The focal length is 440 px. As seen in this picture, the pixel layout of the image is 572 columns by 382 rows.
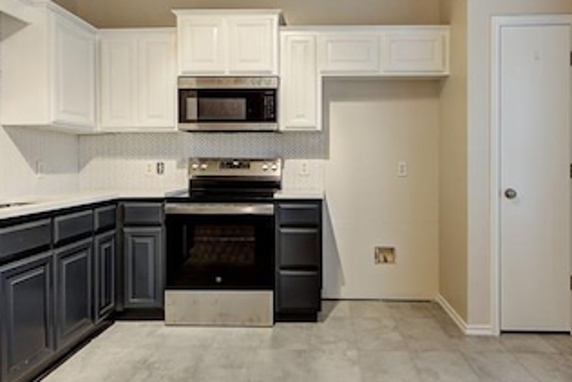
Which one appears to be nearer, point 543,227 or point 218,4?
point 543,227

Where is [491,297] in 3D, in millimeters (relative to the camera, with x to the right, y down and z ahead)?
(1454, 742, 3041)

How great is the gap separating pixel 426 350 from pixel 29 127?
3.16m

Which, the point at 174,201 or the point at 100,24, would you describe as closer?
the point at 174,201

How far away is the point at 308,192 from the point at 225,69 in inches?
46.8

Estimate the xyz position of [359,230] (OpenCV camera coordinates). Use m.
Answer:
(0.67, 0.34, 3.89)

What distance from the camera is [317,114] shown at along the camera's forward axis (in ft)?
11.6

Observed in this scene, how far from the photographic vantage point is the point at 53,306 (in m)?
2.64

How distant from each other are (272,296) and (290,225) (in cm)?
53

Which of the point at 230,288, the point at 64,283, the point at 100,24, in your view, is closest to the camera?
the point at 64,283

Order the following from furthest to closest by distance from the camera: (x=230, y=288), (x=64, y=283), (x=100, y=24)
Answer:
(x=100, y=24) > (x=230, y=288) > (x=64, y=283)

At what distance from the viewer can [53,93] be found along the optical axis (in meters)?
3.07

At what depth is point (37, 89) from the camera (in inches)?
120

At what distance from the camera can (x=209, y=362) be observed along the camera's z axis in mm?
2725

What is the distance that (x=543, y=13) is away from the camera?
2.88 meters

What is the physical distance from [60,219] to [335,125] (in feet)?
7.38

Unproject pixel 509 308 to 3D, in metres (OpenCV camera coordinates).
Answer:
(1.58, 0.82, 3.04)

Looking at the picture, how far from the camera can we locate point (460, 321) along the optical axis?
3.20 meters

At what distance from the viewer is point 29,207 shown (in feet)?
7.87

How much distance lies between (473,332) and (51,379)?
2.66m

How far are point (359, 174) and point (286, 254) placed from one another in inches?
40.9

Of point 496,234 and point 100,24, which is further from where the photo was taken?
point 100,24

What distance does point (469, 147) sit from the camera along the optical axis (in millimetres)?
3002
